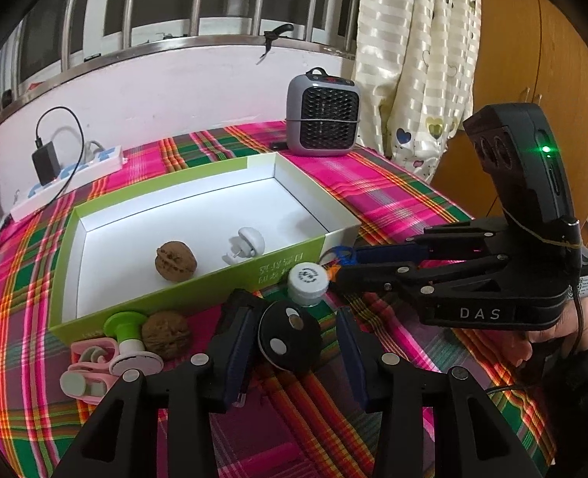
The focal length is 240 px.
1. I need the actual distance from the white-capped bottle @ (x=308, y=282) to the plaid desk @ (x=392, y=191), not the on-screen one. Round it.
0.22 m or so.
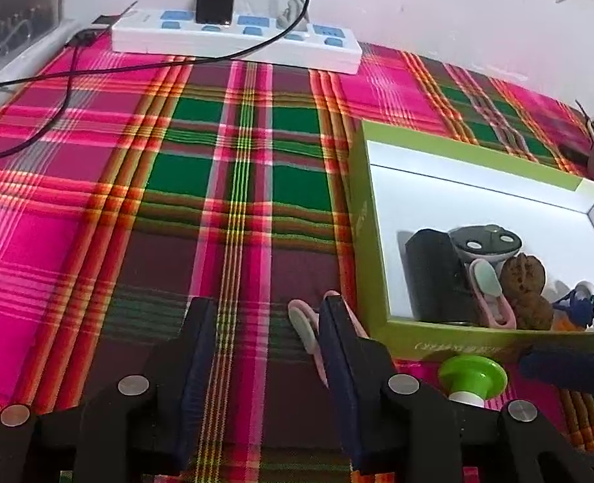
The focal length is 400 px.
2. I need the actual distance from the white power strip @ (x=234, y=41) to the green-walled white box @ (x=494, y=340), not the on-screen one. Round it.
0.33 m or so.
